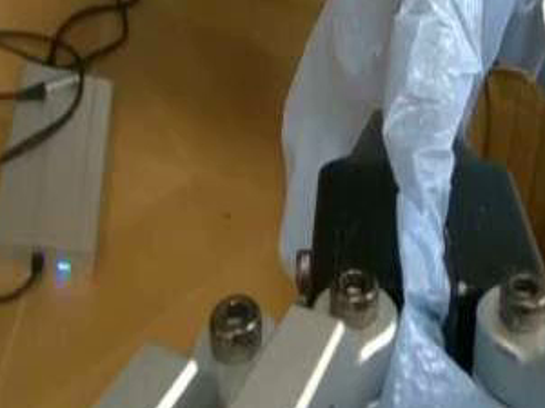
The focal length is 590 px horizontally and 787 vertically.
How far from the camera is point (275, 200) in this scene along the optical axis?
3.520 ft

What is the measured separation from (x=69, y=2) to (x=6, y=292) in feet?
1.49

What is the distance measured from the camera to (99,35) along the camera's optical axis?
3.650 ft

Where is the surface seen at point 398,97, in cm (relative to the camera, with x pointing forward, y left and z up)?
(9.7, -2.1, 1.4)

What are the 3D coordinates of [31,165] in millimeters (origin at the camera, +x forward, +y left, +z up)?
(912, 347, 44)

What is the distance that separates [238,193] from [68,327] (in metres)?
0.32

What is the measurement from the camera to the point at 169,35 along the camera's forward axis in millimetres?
1169

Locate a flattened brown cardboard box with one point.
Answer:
[536, 160]

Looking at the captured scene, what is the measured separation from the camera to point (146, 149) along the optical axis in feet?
3.40

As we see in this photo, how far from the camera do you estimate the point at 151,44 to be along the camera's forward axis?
44.91 inches

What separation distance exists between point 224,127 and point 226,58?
135 mm

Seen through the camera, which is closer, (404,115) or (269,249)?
(404,115)

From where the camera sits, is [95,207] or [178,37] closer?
[95,207]

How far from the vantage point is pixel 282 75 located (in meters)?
1.21

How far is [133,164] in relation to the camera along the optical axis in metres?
1.02

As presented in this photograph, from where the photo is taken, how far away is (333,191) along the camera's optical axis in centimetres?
11.1

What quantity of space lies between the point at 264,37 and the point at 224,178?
1.018 feet
